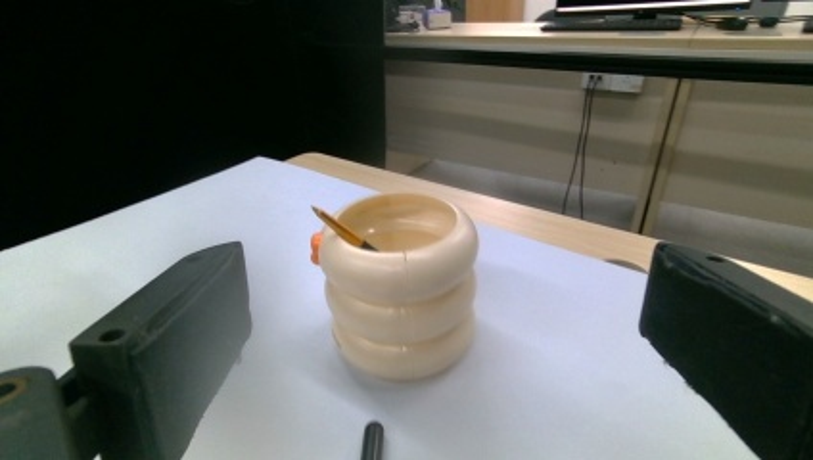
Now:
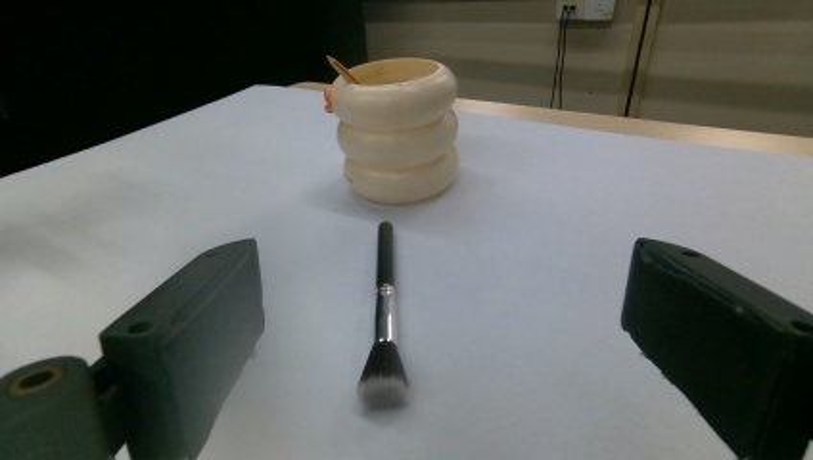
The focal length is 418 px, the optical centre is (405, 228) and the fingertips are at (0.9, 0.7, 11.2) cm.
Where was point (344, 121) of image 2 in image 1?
[332, 282]
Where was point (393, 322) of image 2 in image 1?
out of view
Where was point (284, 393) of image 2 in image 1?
out of view
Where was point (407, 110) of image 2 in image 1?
[411, 283]
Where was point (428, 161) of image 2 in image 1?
[435, 336]
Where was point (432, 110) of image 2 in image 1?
[443, 282]
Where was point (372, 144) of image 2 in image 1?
[366, 314]
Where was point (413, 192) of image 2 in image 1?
[414, 370]
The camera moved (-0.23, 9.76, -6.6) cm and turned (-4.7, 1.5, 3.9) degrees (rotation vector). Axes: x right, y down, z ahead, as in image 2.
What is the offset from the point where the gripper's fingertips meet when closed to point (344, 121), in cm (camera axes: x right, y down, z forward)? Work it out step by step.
In image 1: (332, 282)
Lens distortion: small
Corrected for the turn = (332, 282) rotated by (4.7, -1.5, -3.9) degrees = (324, 253)
Shift in y = 253 - 121 = 132 px
Pixels from centre = 253 - 228 = 25 px
Depth = (focal length * move down - pixels from centre * move ahead) / shift = (418 * 9.76 - 25 * (-6.6)) / 132 = (4079.68 - (-165)) / 132 = 4244.68 / 132 = 32.2 cm
Right of the camera = (x - centre x) * depth / focal length = (344 - 405) * 32.2 / 418 = -4.7 cm
Down from the camera = (y - centre y) * depth / focal length = (121 - 228) * 32.2 / 418 = -8.2 cm
From the fingertips = (right, down, depth) - fingertips = (-4.7, -8.2, 32.2) - (0.9, 0.7, 11.2) = (-5.6, -8.9, 21.0) cm
Between the fingers? no
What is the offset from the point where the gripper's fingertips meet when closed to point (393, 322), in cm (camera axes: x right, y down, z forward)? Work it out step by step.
In image 1: out of view, so can't triangulate
Depth by eye ≈ 23.3 cm
Right of the camera = (x - centre x) * depth / focal length = (393 - 405) * 23.3 / 418 = -0.7 cm
Down from the camera = (y - centre y) * depth / focal length = (322 - 228) * 23.3 / 418 = 5.2 cm
From the fingertips = (right, down, depth) - fingertips = (-0.7, 5.2, 23.3) - (0.9, 0.7, 11.2) = (-1.6, 4.5, 12.1) cm
Between the fingers? no
